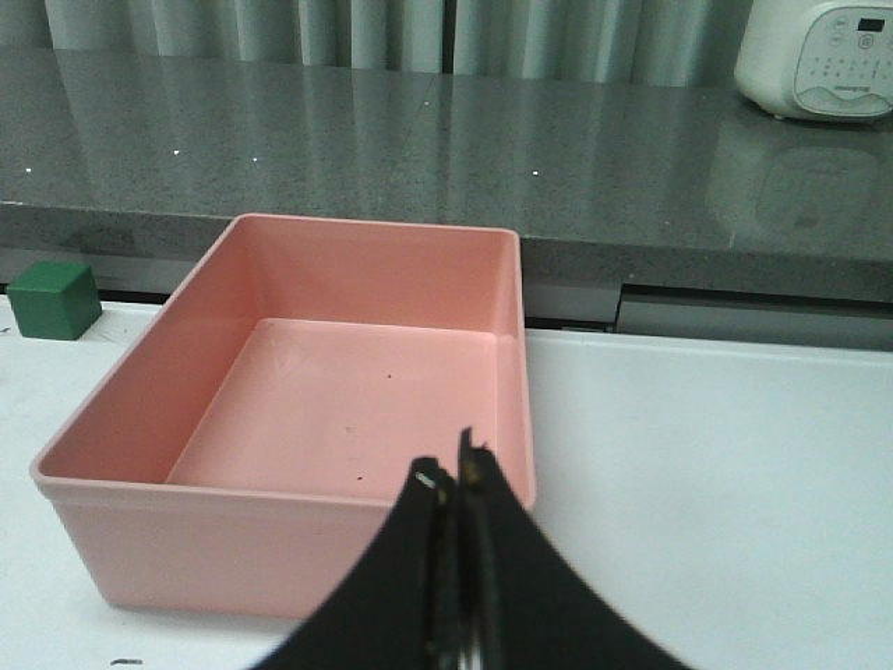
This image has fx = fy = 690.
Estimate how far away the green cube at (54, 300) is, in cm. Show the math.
Actual span ≈ 6.6 cm
Opposite edges: (54, 263), (54, 338)
Span in pixels = 338 - 263 = 75 px
Distance from the camera = focal length × actual span / span in pixels = 690 × 6.6 / 75 = 60.7 cm
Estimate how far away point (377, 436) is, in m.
0.501
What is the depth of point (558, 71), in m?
1.153
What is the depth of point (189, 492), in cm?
31.9
